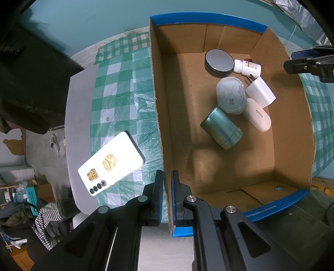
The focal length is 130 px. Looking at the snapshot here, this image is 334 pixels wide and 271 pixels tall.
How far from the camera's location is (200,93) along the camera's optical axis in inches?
8.76

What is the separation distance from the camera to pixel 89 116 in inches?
9.87

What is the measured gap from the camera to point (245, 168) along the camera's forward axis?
0.205m

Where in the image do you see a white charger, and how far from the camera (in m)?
[260,91], 0.168 m

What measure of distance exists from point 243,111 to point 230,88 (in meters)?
0.048

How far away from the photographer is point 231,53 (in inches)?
8.55

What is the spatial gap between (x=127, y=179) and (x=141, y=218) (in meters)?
0.178

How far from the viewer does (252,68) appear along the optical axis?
173 mm

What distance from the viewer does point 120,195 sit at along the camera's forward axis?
0.231 metres

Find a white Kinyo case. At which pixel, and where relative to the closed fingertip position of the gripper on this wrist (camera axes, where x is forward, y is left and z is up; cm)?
(259, 114), offset (5.1, -16.6, 8.0)

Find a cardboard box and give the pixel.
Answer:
[167,117]

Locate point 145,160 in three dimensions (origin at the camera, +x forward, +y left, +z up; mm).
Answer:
(229, 37, -36)

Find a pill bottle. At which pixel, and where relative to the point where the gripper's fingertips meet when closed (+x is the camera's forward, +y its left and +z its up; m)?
(247, 66), offset (0.048, -0.155, 0.175)

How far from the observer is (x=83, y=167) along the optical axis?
0.792ft

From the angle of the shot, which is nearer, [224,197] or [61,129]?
[224,197]

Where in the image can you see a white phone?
(111, 163)

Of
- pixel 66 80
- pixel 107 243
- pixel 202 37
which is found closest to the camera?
pixel 107 243

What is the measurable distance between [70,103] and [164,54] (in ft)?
0.878

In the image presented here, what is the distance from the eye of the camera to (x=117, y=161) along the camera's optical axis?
23.2 cm

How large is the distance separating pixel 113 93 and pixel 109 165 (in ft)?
0.504

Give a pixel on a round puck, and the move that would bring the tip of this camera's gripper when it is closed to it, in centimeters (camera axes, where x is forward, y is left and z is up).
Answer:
(219, 62), offset (6.1, -9.9, 17.9)

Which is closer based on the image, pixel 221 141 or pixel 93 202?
pixel 221 141

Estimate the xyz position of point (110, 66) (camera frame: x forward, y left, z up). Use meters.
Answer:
(0.251, 0.135, 0.180)
